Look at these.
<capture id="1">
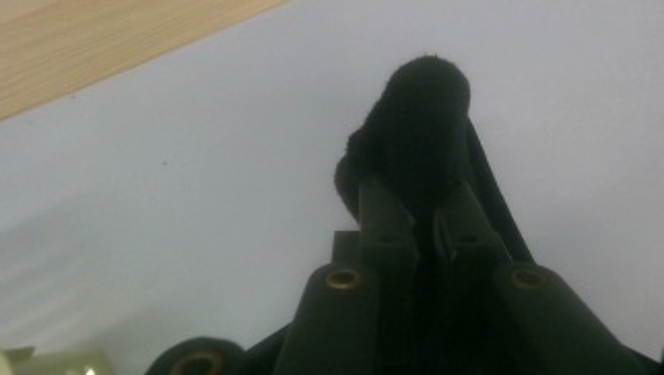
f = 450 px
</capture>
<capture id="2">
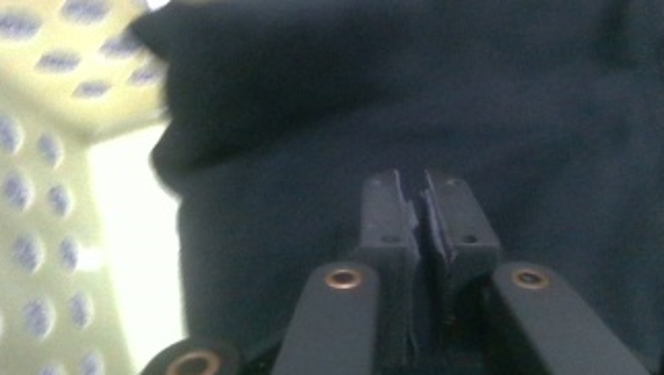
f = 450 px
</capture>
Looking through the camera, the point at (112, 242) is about 14.2 cm away.
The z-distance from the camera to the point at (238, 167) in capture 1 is 26.8 cm.
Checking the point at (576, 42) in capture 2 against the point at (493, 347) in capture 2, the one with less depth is the point at (493, 347) in capture 2.
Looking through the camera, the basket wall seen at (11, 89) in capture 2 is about 11.4 cm away.
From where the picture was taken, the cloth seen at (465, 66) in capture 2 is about 11.5 cm away.
